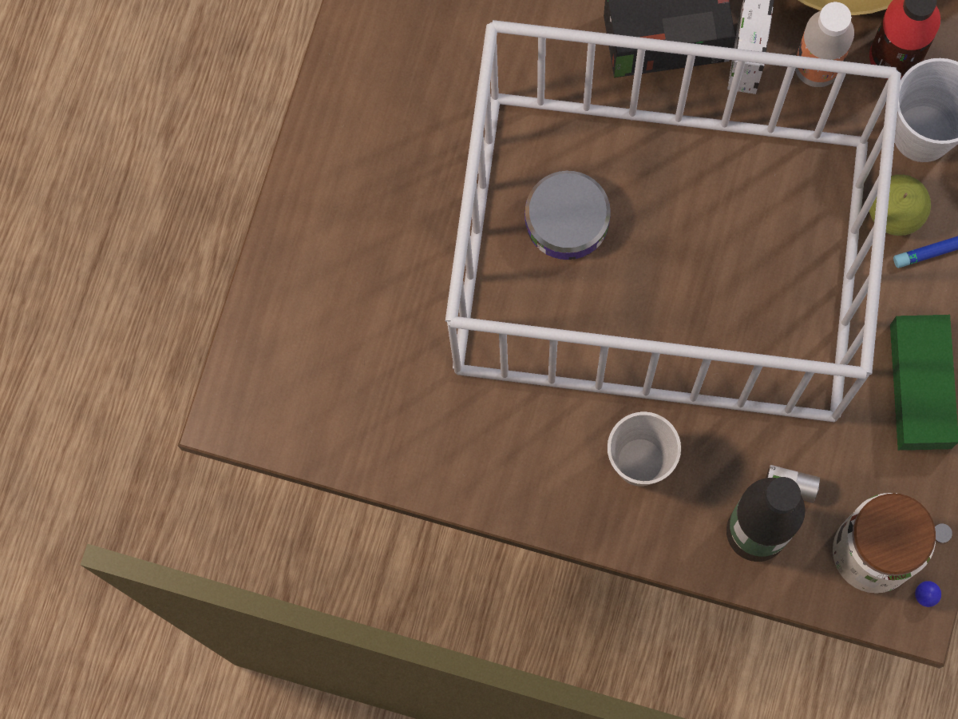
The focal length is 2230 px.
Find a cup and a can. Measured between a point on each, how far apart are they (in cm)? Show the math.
Cup: pixel (928, 110), depth ≈ 226.1 cm
Can: pixel (567, 215), depth ≈ 221.2 cm
Gap in the image plane ≈ 38.4 cm
Depth gap = 226.1 − 221.2 = 4.9 cm
Total distance = √(gap in the image plane² + depth gap²) = √(38.4² + 4.9²) = 38.7 cm
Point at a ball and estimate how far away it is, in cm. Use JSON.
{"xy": [928, 593], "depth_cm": 213.4}
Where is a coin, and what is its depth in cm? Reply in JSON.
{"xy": [943, 533], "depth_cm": 216.9}
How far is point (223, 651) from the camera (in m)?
2.754
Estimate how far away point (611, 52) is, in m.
2.260
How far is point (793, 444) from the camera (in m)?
2.193
